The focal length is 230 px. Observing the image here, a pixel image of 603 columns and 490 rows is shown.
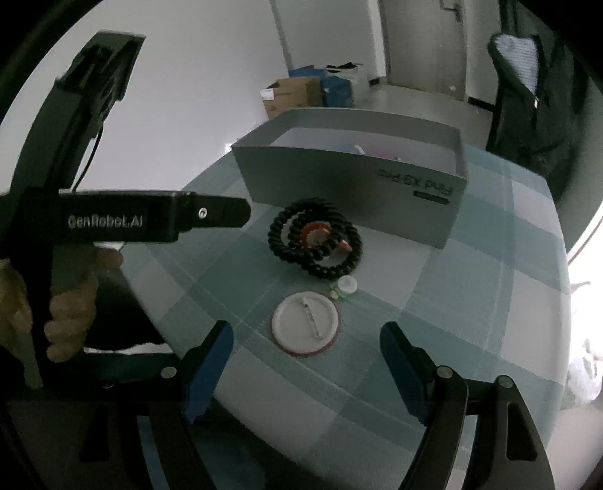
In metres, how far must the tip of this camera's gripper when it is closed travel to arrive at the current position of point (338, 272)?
0.039

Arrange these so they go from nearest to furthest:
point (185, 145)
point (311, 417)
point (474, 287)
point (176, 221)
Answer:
1. point (176, 221)
2. point (311, 417)
3. point (474, 287)
4. point (185, 145)

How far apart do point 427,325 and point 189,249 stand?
0.656ft

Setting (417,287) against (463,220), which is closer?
(417,287)

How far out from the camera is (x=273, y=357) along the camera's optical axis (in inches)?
5.00

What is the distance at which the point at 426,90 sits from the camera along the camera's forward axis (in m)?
1.620

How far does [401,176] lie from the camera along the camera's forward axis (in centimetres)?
12.5

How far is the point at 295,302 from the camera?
14.6cm

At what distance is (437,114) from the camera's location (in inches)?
48.99

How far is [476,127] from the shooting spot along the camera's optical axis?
111.2 cm

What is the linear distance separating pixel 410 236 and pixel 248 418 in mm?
160

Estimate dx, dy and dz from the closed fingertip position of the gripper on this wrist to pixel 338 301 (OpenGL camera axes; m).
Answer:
(0.018, 0.012, -0.012)

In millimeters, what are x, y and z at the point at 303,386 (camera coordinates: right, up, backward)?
(-2, -68, -114)

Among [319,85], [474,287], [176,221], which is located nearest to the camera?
[176,221]

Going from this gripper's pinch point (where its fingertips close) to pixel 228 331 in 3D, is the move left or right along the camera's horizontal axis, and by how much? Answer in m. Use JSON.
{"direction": "left", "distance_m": 0.038}

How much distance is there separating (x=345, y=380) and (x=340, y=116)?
0.740ft

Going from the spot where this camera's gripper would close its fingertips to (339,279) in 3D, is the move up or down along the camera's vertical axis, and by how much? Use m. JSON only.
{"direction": "up", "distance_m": 0.026}

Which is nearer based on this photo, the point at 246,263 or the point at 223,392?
the point at 223,392

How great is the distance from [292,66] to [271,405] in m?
1.563

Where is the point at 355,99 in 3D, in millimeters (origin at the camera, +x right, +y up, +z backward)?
(312, 1055, -1218)

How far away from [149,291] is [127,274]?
5.4cm

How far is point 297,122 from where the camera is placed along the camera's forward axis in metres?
0.224

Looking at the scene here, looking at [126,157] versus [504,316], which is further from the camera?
[126,157]

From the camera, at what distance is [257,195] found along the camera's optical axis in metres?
0.208

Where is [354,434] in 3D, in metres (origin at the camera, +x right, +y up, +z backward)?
(0.024, -0.088, -0.093)

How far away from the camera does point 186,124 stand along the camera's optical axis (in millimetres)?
788

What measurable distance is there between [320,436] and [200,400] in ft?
0.223
